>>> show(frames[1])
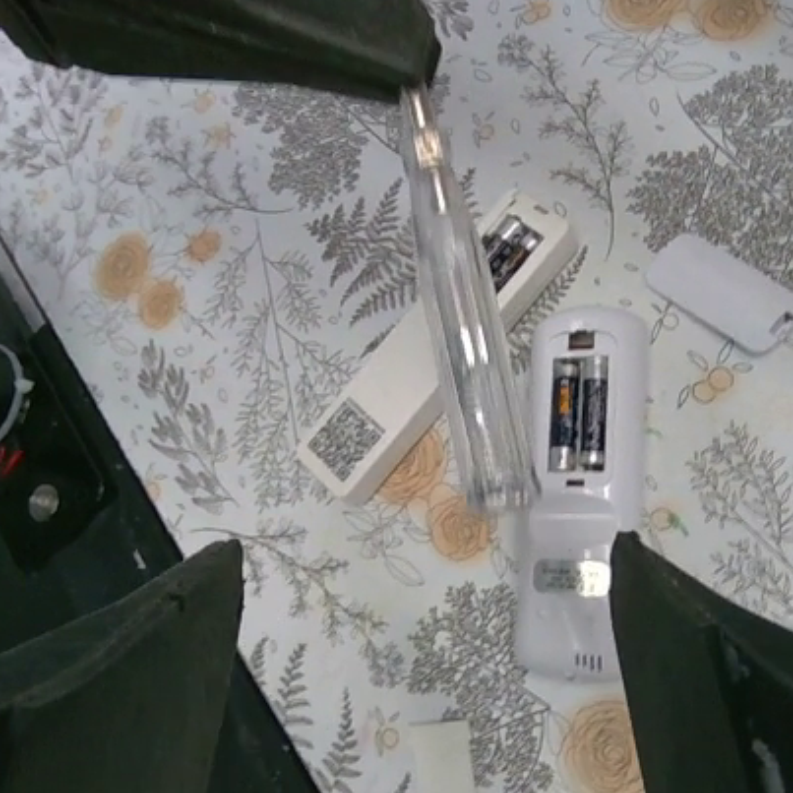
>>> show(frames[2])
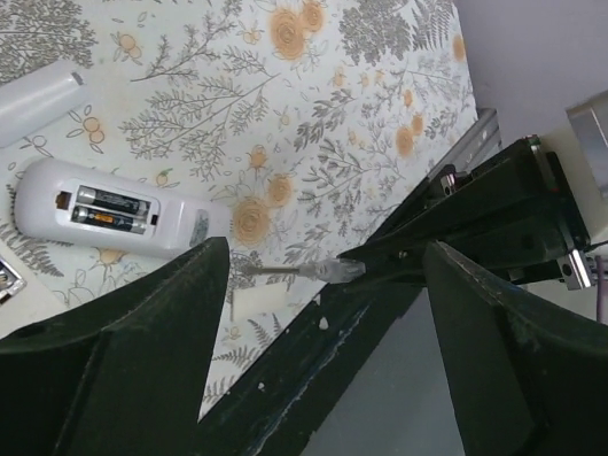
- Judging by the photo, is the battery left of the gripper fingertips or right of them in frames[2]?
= left
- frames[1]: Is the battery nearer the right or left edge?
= right
